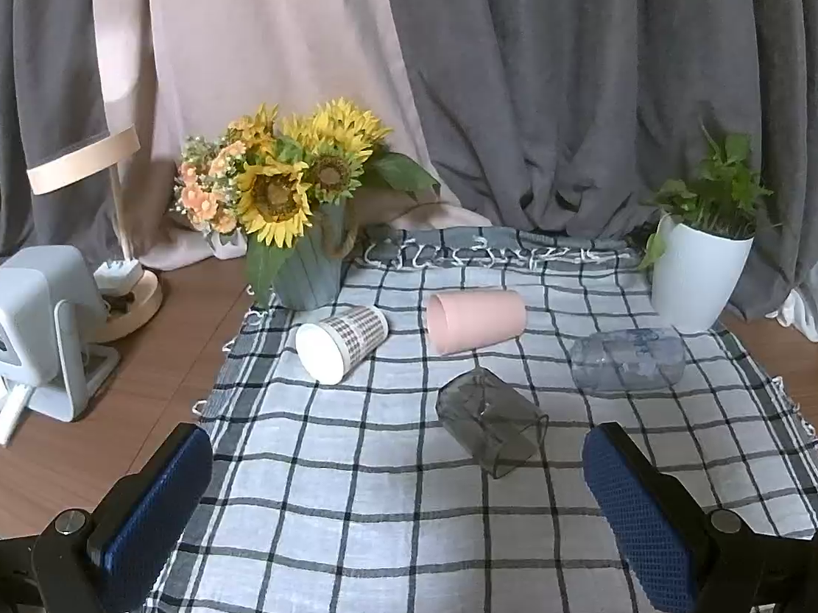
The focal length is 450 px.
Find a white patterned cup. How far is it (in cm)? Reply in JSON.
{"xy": [340, 341], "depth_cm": 48.0}
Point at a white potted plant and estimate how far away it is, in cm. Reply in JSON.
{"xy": [697, 270], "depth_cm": 48.7}
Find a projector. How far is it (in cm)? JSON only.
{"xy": [34, 329], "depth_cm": 38.3}
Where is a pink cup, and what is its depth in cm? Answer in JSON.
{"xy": [476, 319], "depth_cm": 51.0}
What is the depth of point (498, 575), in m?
0.306
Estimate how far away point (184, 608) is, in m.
0.276
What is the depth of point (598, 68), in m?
0.502
